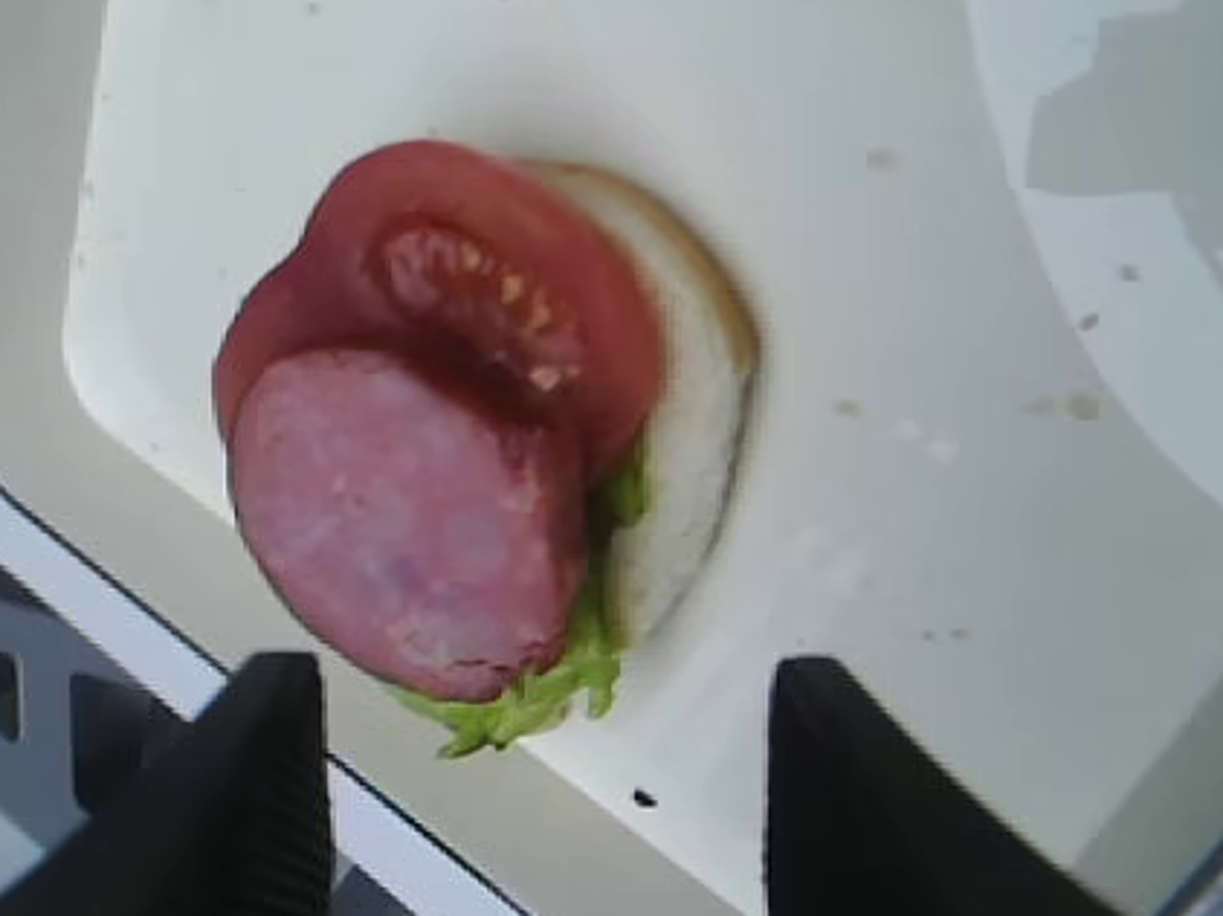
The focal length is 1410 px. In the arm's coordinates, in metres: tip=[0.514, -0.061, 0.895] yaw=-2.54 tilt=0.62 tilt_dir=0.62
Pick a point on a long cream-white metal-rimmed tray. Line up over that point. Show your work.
Long cream-white metal-rimmed tray: at (1041, 100)
Going straight down, the gripper lands at: (1006, 362)
Gap right in the picture ≈ -0.001 m
Gap up in the picture ≈ 0.038 m
Picture right, in the arm's axes = (cos(yaw), sin(yaw)) = (cos(-2.54), sin(-2.54)) = (-0.824, -0.566)
Picture up, in the arm's axes = (-sin(yaw), cos(yaw)) = (0.566, -0.824)
Move = gap right * picture right + gap up * picture up = -0.001 * (-0.824, -0.566) + 0.038 * (0.566, -0.824) = (0.022, -0.031) m
Goal = tip + move = (0.514, -0.061) + (0.022, -0.031) = (0.536, -0.092) m
Distance to move = sqrt(0.022^2 + (-0.031)^2) = 0.038 m
Already lined up (within 0.02 m)? 0.038 >= 0.02, so no
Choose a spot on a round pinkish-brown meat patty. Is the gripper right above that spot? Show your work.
Round pinkish-brown meat patty: at (410, 514)
Going straight down, the gripper lands at: (1006, 362)
Gap right in the picture ≈ -0.076 m
Gap up in the picture ≈ -0.029 m
Picture right, in the arm's axes = (cos(yaw), sin(yaw)) = (cos(-2.54), sin(-2.54)) = (-0.824, -0.566)
Picture up, in the arm's axes = (-sin(yaw), cos(yaw)) = (0.566, -0.824)
Move = gap right * picture right + gap up * picture up = -0.076 * (-0.824, -0.566) + (-0.029) * (0.566, -0.824) = (0.046, 0.067) m
Goal = tip + move = (0.514, -0.061) + (0.046, 0.067) = (0.560, 0.006) m
Distance to move = sqrt(0.046^2 + 0.067^2) = 0.081 m
Lined up (within 0.02 m)? 0.081 >= 0.02, so no
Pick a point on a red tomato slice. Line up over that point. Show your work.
Red tomato slice: at (436, 253)
Going straight down, the gripper lands at: (1006, 362)
Gap right in the picture ≈ -0.078 m
Gap up in the picture ≈ 0.011 m
Picture right, in the arm's axes = (cos(yaw), sin(yaw)) = (cos(-2.54), sin(-2.54)) = (-0.824, -0.566)
Picture up, in the arm's axes = (-sin(yaw), cos(yaw)) = (0.566, -0.824)
Move = gap right * picture right + gap up * picture up = -0.078 * (-0.824, -0.566) + 0.011 * (0.566, -0.824) = (0.070, 0.035) m
Goal = tip + move = (0.514, -0.061) + (0.070, 0.035) = (0.584, -0.026) m
Distance to move = sqrt(0.070^2 + 0.035^2) = 0.078 m
Already lined up (within 0.02 m)? 0.078 >= 0.02, so no
